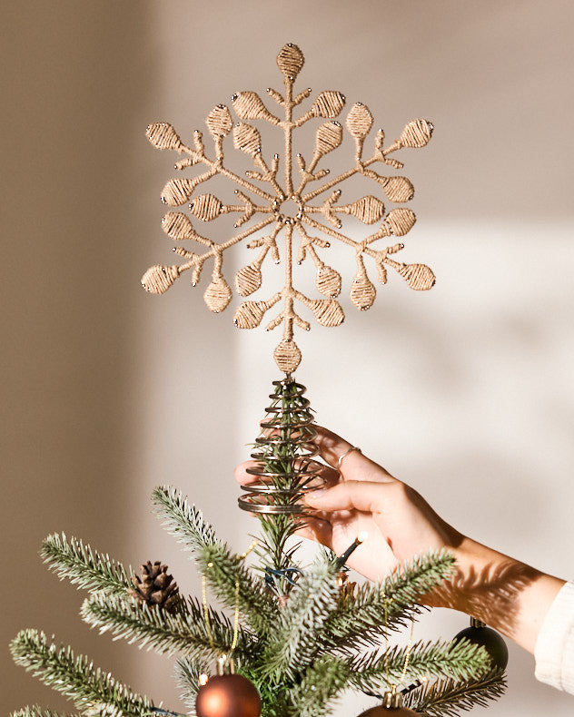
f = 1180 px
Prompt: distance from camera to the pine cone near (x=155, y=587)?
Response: Approximately 83.6 cm.

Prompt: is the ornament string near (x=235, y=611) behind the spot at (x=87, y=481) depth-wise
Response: no

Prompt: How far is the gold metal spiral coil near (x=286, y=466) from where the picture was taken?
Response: Close to 91.0 cm.

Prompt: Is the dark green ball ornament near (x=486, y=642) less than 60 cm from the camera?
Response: no

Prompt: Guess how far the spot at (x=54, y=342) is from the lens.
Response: Its depth is about 131.3 cm.

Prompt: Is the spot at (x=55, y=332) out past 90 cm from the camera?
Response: yes

